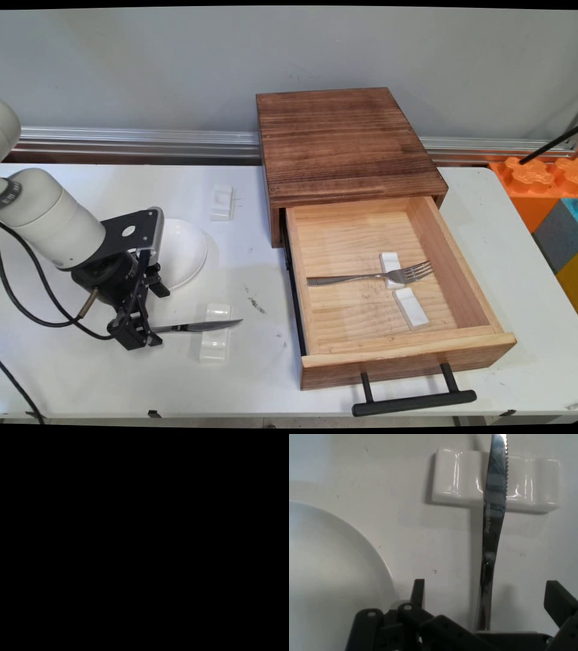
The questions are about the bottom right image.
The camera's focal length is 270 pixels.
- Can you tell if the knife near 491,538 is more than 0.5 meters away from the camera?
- No
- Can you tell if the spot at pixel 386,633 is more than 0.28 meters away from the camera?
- No
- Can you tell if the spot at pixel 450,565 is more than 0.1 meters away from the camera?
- Yes
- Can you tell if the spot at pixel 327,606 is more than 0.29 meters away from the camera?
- No
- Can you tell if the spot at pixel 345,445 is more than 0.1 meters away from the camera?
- Yes
